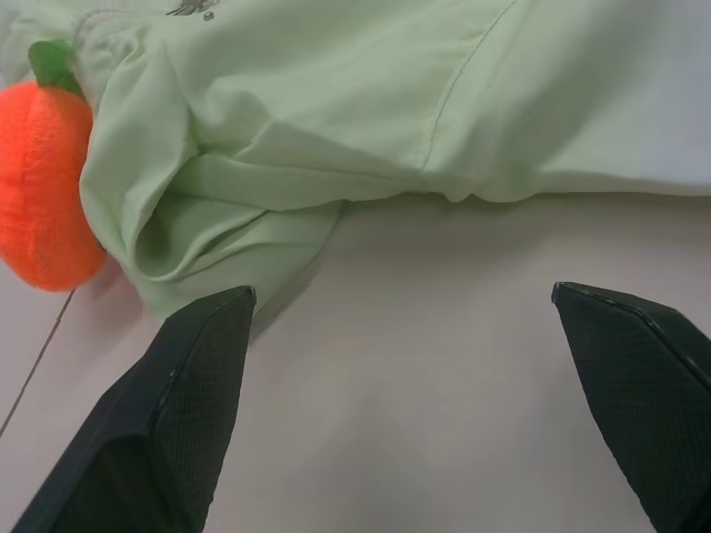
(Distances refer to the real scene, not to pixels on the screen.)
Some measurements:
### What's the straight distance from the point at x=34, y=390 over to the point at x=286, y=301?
around 4.7 inches

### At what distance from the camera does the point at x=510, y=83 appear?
around 4.4 inches

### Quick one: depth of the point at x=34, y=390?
around 7.3 inches

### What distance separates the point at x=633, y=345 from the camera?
around 2.9 inches

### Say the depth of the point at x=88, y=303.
around 7.7 inches

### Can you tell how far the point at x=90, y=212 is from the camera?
around 5.5 inches

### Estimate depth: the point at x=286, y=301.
around 6.7 inches

